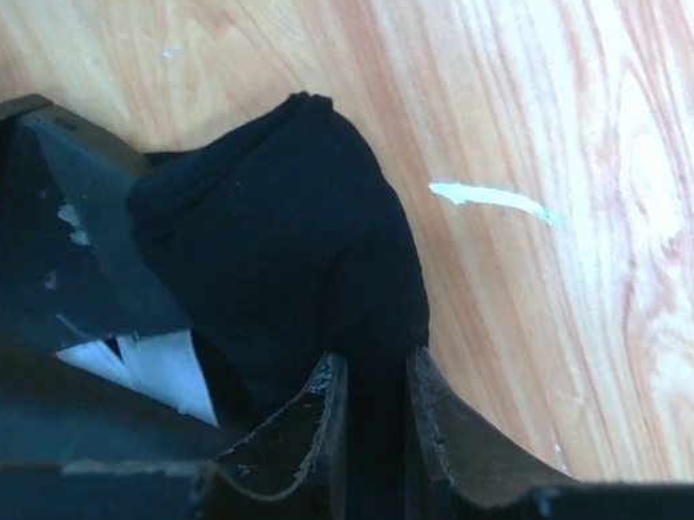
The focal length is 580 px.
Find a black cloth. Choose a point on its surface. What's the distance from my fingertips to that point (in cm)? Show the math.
Where the fingertips would meet: pixel (379, 356), depth ≈ 14.9 cm
Black cloth: pixel (274, 237), depth ≈ 13.7 cm
Forward = object depth - fingertip depth = 13.7 - 14.9 = -1.2 cm
Right of the fingertips ≈ -2.5 cm
Down from the fingertips ≈ -3.0 cm
Straight-line distance = √(forward² + right² + down²) = √((-1.2)² + (-2.5)² + (-3.0)²) = 4.1 cm
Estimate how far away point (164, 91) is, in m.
0.157
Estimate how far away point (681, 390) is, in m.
0.151
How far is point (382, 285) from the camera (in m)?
0.138
